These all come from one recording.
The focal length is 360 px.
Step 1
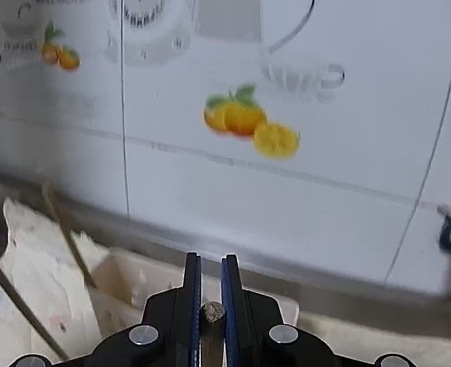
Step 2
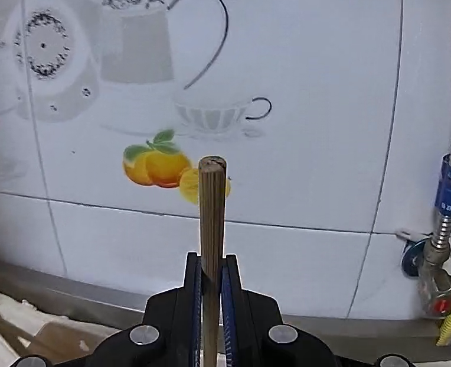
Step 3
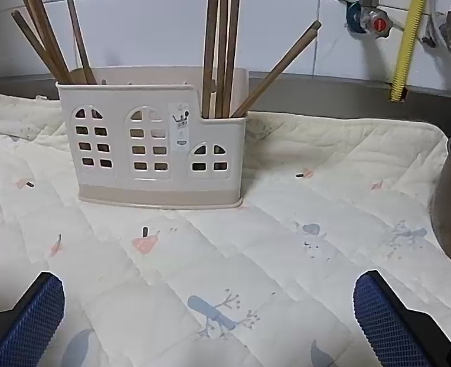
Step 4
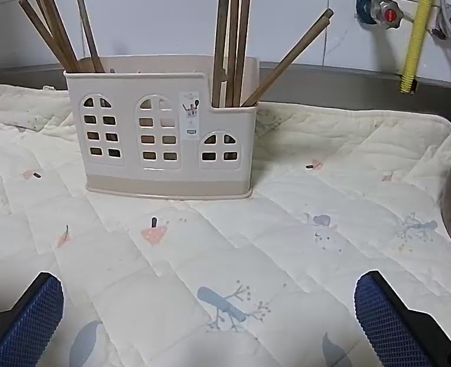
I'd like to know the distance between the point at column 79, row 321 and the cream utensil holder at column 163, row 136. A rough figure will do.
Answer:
19 centimetres.
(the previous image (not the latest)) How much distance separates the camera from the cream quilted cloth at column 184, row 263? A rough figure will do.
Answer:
33 centimetres.
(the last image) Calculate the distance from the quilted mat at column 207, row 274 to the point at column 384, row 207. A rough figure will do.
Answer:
22 centimetres.
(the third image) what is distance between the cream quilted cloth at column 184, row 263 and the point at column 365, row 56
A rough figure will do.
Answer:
36 centimetres.
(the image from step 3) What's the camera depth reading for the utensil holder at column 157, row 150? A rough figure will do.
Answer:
37 centimetres.
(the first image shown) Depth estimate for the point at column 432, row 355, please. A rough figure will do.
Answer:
36 centimetres.
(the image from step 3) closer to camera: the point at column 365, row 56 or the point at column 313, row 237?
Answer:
The point at column 313, row 237.
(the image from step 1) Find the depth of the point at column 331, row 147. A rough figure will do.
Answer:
34 centimetres.
